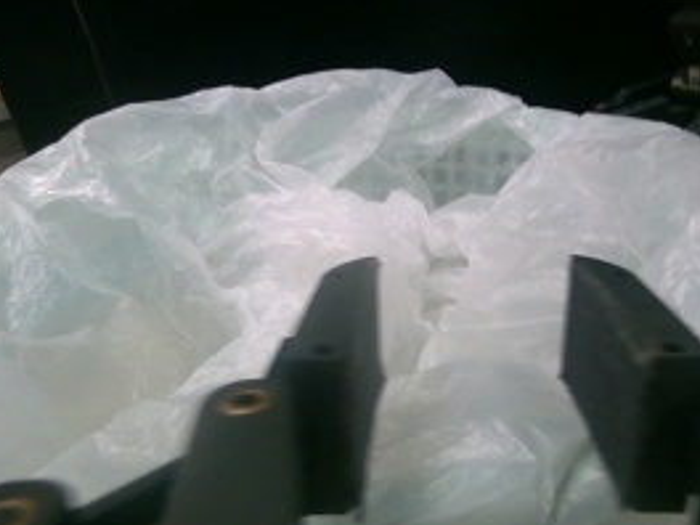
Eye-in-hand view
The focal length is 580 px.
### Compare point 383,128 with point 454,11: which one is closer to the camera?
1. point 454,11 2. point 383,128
2

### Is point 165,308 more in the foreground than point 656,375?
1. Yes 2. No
2

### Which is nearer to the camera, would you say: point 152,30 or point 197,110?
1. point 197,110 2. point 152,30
1

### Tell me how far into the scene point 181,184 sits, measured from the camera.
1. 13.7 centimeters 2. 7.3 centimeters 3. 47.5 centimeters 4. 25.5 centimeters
4

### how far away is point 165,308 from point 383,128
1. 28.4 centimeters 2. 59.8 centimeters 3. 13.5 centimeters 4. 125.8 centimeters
3

